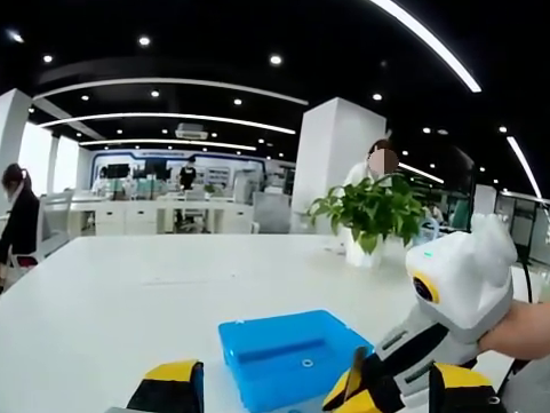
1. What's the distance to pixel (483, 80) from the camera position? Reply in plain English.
Looking through the camera, pixel (483, 80) is about 1.662 m away.
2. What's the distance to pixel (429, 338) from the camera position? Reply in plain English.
Looking through the camera, pixel (429, 338) is about 0.143 m away.
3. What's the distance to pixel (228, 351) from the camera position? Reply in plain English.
Looking through the camera, pixel (228, 351) is about 0.231 m away.
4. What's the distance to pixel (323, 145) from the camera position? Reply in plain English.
Looking through the camera, pixel (323, 145) is about 3.140 m away.
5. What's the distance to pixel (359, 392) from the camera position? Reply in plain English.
Looking through the camera, pixel (359, 392) is about 0.144 m away.
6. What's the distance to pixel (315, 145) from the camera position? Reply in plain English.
Looking through the camera, pixel (315, 145) is about 3.320 m away.
